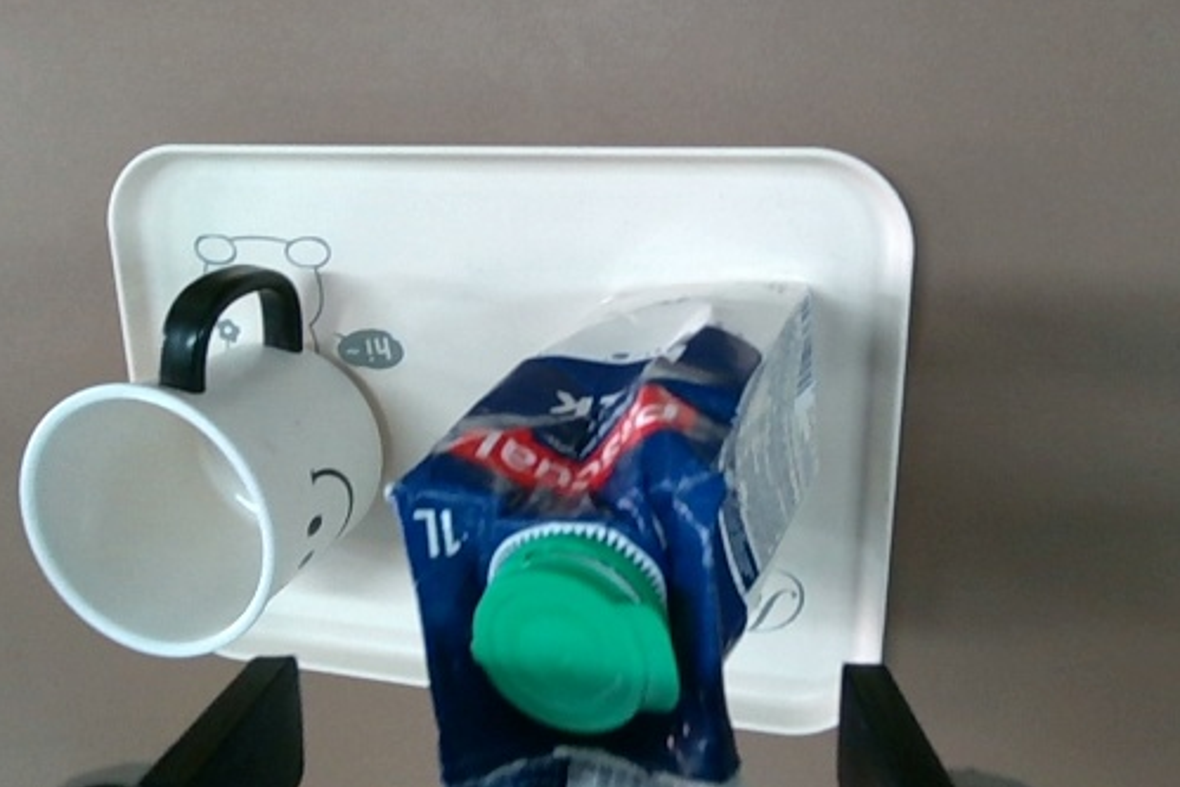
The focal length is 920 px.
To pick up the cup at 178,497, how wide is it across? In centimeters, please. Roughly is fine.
8 cm
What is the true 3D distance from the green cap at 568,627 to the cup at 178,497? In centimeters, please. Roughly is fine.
27 cm
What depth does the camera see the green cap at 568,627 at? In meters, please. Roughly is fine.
0.14 m
